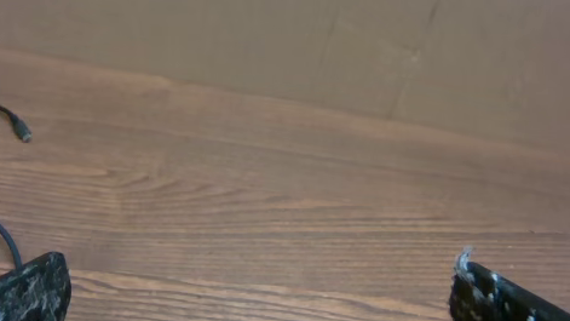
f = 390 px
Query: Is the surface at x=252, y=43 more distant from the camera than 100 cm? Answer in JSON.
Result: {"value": false}
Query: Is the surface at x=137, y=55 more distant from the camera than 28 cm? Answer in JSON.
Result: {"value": true}
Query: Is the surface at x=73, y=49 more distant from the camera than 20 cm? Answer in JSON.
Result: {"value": true}
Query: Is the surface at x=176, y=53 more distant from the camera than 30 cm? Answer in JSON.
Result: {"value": true}
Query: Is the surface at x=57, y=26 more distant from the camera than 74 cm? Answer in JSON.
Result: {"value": false}
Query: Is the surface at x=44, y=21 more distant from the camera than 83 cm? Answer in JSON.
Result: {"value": false}
